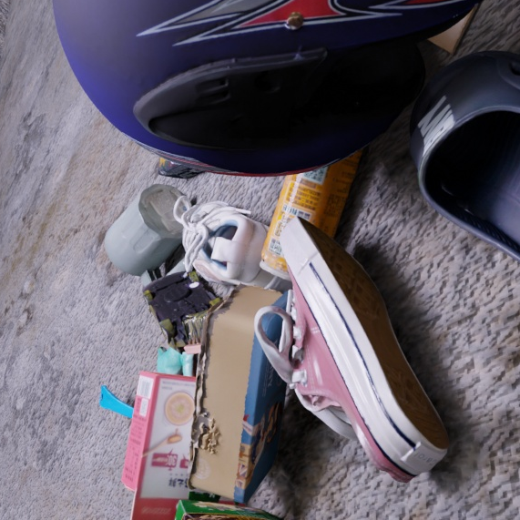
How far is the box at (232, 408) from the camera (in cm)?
70.1
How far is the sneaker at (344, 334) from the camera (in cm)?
62.5
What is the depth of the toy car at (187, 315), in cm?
93.1
